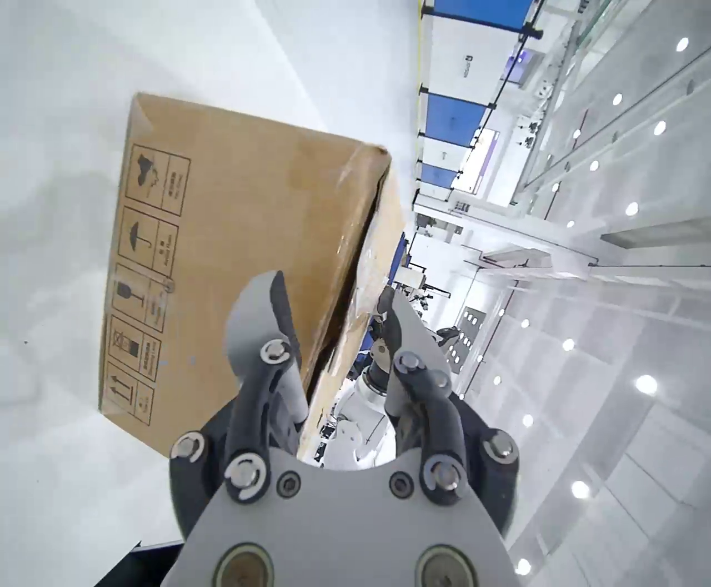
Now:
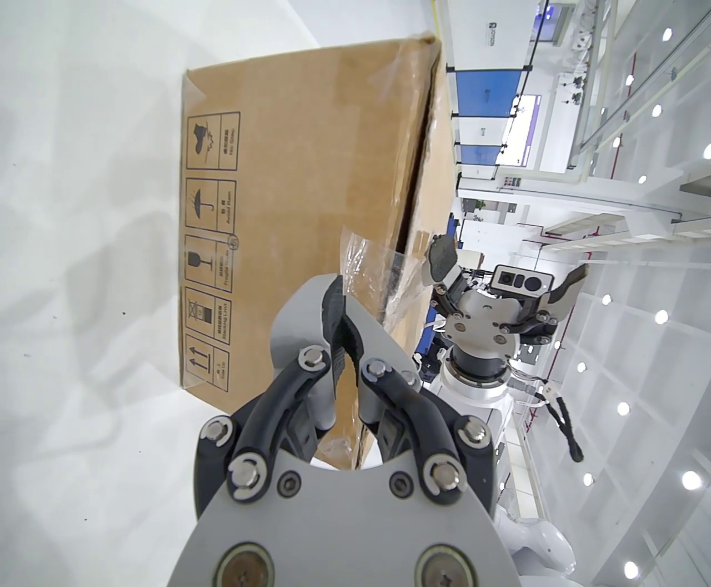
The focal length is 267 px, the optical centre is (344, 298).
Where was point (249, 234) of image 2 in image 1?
[186, 281]
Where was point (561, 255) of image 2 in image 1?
[493, 279]
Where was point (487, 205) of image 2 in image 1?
[438, 224]
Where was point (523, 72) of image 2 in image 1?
[487, 109]
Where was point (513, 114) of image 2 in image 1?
[472, 145]
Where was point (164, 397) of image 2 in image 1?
[79, 422]
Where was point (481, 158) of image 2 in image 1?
[438, 180]
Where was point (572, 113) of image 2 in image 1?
[522, 154]
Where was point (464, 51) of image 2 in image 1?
[440, 77]
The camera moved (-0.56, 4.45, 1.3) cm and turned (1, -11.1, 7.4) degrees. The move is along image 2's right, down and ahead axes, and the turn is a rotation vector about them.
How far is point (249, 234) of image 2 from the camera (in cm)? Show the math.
In image 1: (186, 281)
Lens distortion: small
With the camera's turn undone = (186, 281) rotated by (-1, 11.1, -7.4) degrees = (249, 302)
Shift in y = 302 - 234 = 68 px
Pixels from centre = 302 - 298 = 4 px
Depth = (focal length × move down - pixels from centre × move ahead) / shift = (267 × 4.45 - 4 × 1.3) / 68 = (1188.15 - 5.2) / 68 = 1182.95 / 68 = 17.4 cm
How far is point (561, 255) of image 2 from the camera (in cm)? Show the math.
In image 1: (493, 279)
Lens distortion: too large to triangulate
Estimated depth ≈ 646.1 cm
